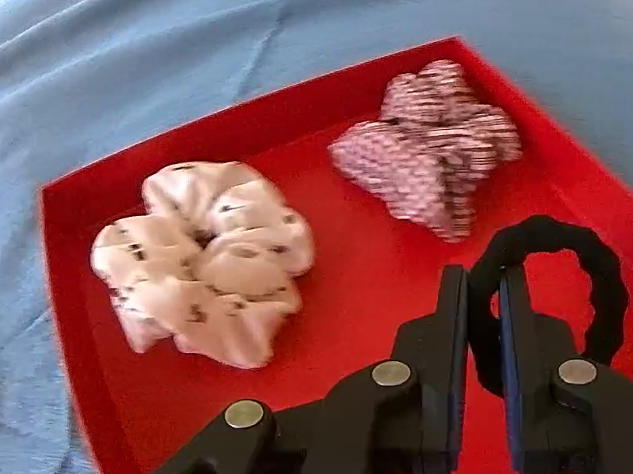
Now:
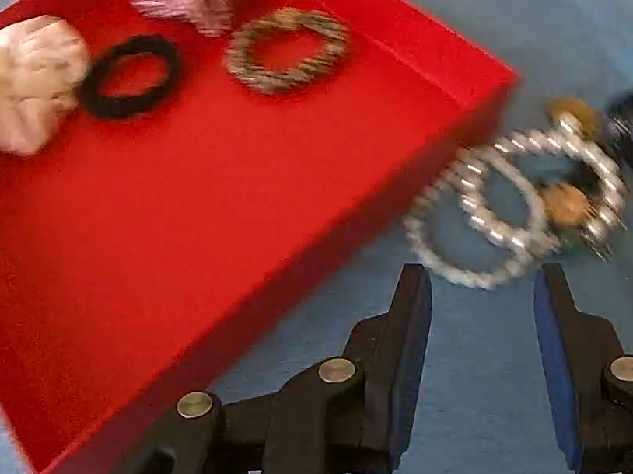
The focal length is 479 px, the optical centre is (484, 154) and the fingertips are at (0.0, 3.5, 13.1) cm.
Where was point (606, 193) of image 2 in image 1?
out of view
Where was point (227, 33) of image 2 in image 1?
[466, 239]
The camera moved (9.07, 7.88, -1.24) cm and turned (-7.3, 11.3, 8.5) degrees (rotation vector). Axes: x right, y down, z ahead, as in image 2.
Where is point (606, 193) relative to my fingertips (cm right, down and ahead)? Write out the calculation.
Match in image 1: out of view, so can't triangulate
Depth by eye ≈ 20.6 cm
Right of the camera ≈ 5.4 cm
Down from the camera ≈ 1.7 cm
Offset = (right, down, depth) − fingertips = (5.4, 1.7, 20.6) − (0.0, 3.5, 13.1) = (5.4, -1.8, 7.5) cm
Between the fingers? no
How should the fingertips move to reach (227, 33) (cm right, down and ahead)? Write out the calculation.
Match in image 1: (466, 239)
Lens distortion: too large to triangulate
Depth by eye ≈ 22.4 cm
Right of the camera ≈ -13.7 cm
Down from the camera ≈ -6.5 cm
Offset = (right, down, depth) − fingertips = (-13.7, -6.5, 22.4) − (0.0, 3.5, 13.1) = (-13.7, -10.0, 9.3) cm
Between the fingers? no
